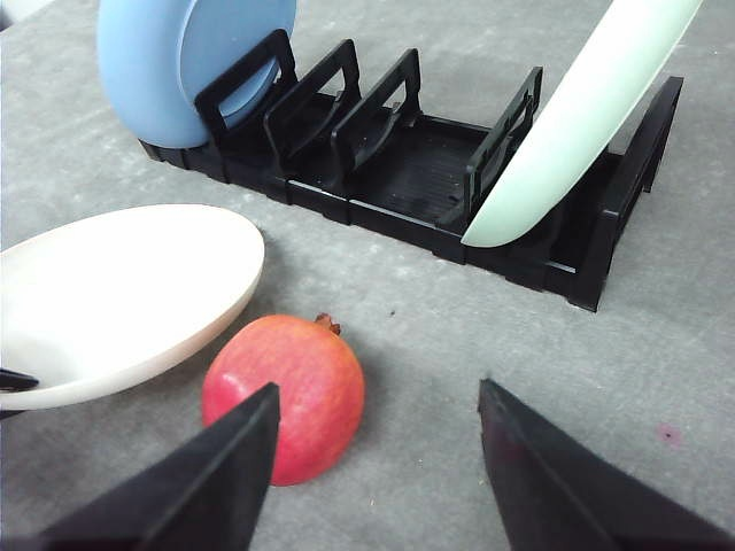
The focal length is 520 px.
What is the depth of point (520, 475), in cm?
9.5
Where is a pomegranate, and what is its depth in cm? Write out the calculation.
Location: (300, 355)
Endpoints: (231, 340), (348, 441)
Size in pixels = sqrt((348 - 231)^2 + (441 - 340)^2) = 155 px
Physical size: about 7.3 cm
Distance from the camera = focal length * physical size / size in pixels = 520 * 7.3 / 155 = 24.5 cm
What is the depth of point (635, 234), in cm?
32.7
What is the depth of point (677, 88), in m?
0.288
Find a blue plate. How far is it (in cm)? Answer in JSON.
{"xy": [162, 48], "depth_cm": 32.7}
